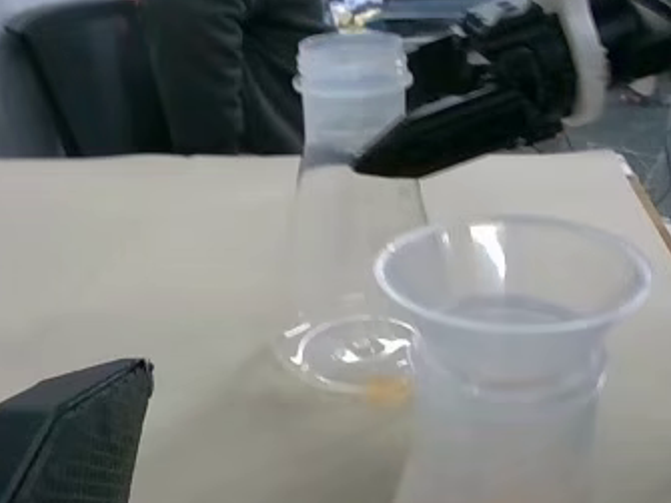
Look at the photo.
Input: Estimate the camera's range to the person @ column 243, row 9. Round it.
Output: Approximately 93 centimeters
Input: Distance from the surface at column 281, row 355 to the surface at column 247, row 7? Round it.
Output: Approximately 63 centimeters
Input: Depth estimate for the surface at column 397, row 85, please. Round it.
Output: Approximately 29 centimeters
